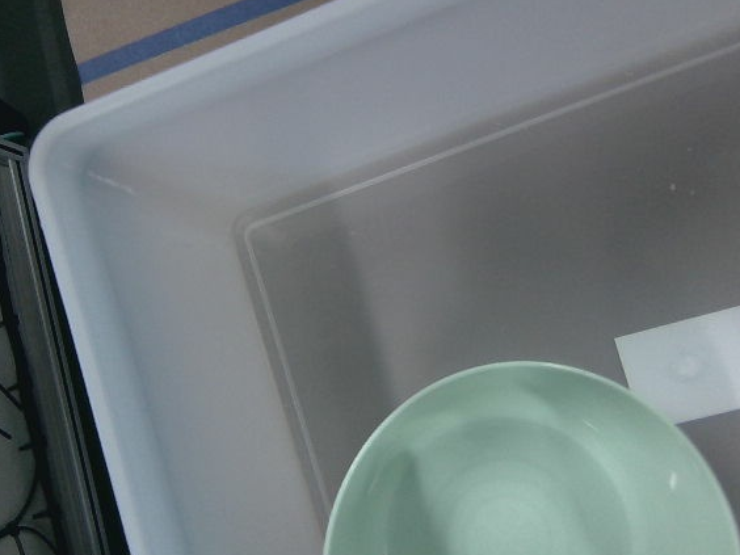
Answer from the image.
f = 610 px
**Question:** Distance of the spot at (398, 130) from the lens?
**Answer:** About 23 cm

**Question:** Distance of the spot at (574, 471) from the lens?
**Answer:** About 21 cm

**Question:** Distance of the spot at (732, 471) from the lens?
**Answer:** About 21 cm

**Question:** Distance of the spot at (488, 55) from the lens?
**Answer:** About 19 cm

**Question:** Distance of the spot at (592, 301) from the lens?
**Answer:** About 23 cm

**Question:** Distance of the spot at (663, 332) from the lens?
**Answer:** About 22 cm

